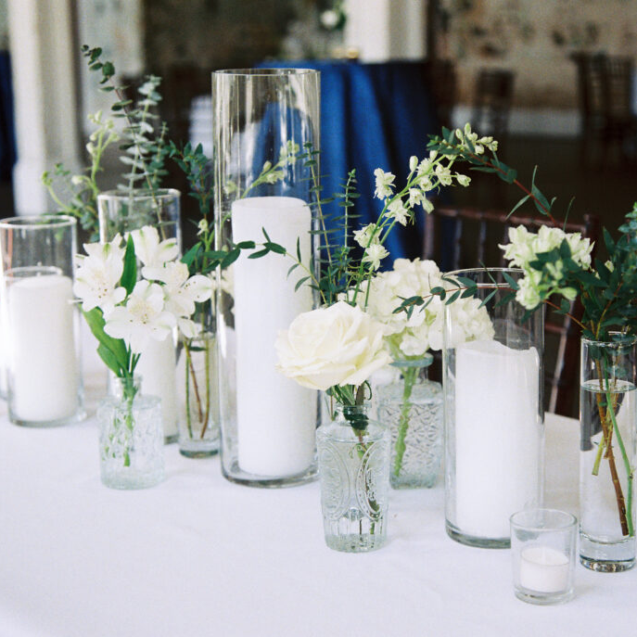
Depth reading at the white pillar candle at (256, 335)? About 129 centimetres from the camera.
Less than 300 centimetres between the lens and the small glass votive holder at (543, 554)? Answer yes or no. Yes.
Would you say pixel (234, 287) or pixel (618, 418) is farther from the camera? Pixel (234, 287).
Where along the depth axis is pixel (622, 285), counting from the camera? Pixel (622, 285) sits about 110 centimetres away.
Estimate depth: pixel (123, 319). Estimated at 128 centimetres.
Find the distance between the small glass votive holder at (543, 554) and pixel (622, 285). That's roughly 19 centimetres.
